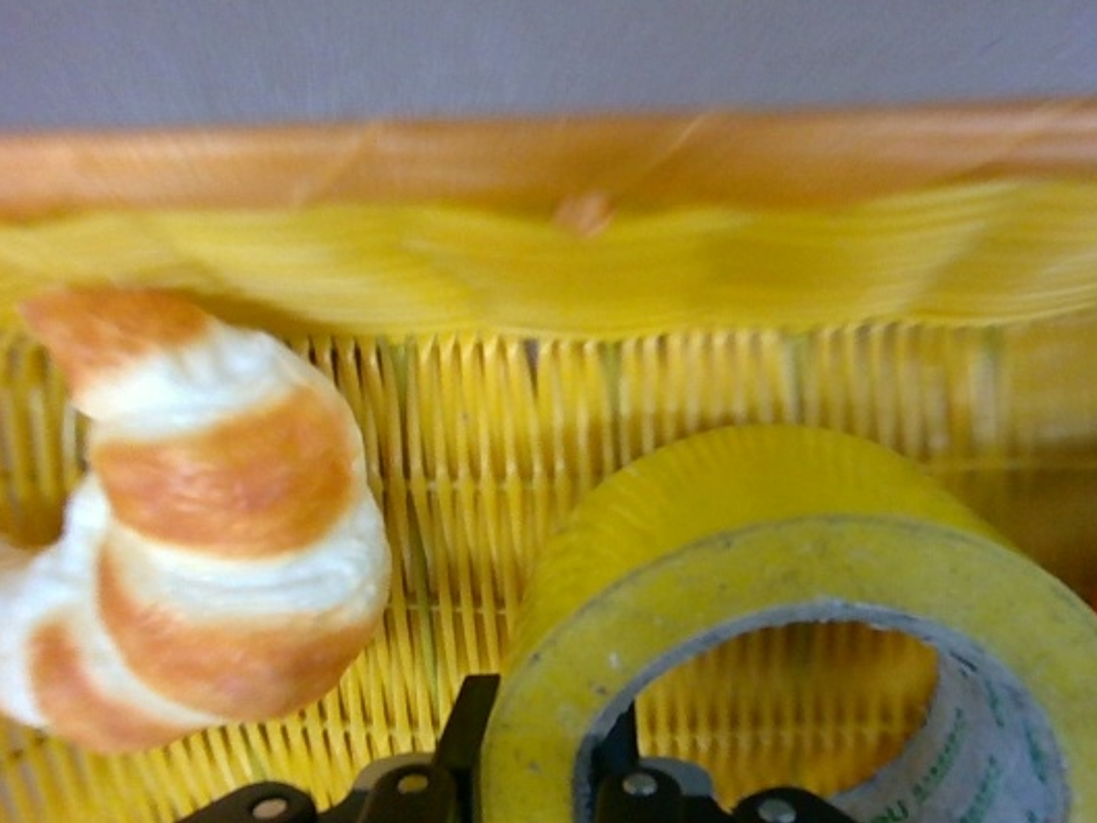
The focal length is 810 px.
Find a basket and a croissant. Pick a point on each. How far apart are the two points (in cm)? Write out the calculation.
Basket: pixel (1000, 293), depth: about 15.6 cm
Croissant: pixel (208, 589), depth: about 14.0 cm
Difference across the image: about 15.7 cm
Depth difference = 15.6 - 14.0 = 1.6 cm
Straight-line distance = sqrt(difference across the image^2 + depth difference^2) = sqrt(15.7^2 + 1.6^2) = 15.8 cm
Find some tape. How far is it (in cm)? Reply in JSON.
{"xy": [1029, 786], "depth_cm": 13.8}
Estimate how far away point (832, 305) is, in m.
0.161
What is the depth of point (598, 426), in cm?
18.4
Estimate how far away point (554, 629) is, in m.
0.122
